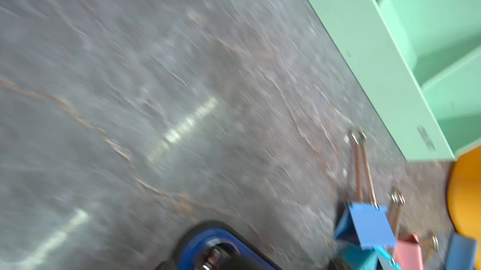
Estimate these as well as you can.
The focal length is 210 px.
Prompt: Want the blue clip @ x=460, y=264 farther from the image centre? Push it from which side, right or left?
Response: left

Prompt: Which half of the picture (left or right) would you mask so that the blue clip stays visible?
Response: left

